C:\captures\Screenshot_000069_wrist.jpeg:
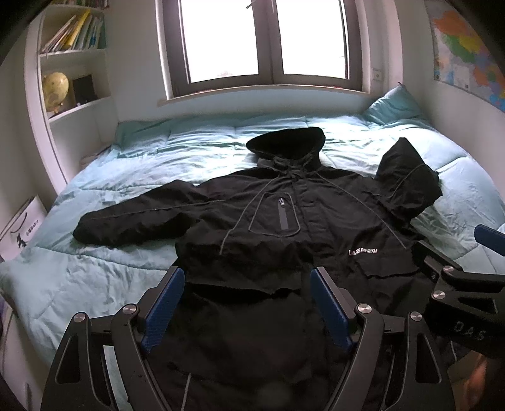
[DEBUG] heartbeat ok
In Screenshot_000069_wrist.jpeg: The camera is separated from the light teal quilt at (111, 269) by 32.9 centimetres.
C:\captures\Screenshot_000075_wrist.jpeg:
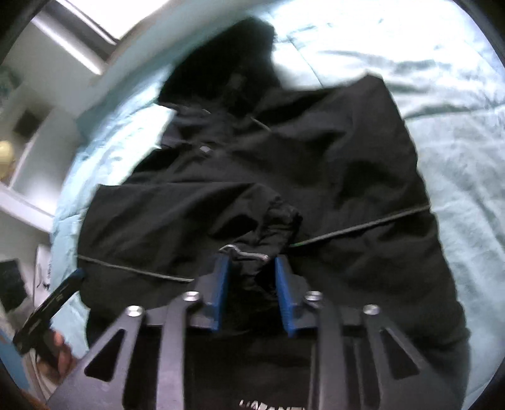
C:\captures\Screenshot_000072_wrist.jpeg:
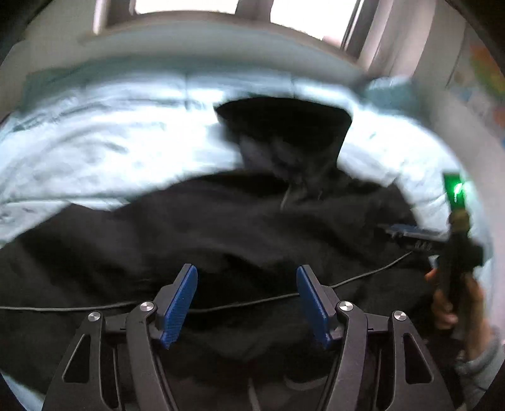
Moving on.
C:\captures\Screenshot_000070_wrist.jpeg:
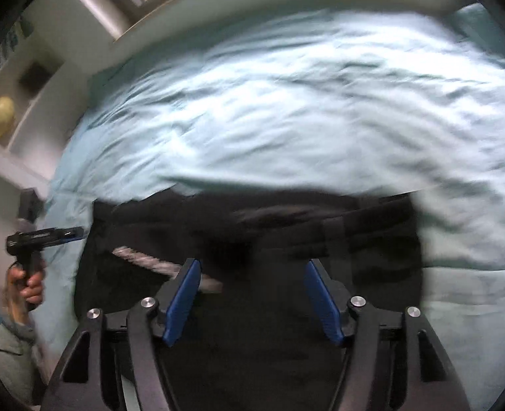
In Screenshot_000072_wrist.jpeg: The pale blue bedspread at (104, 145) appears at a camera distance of 25.0 centimetres.
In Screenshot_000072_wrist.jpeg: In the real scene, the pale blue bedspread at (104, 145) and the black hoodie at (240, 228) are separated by 27.5 centimetres, point to point.
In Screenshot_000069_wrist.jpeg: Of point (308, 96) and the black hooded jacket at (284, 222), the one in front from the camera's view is the black hooded jacket at (284, 222).
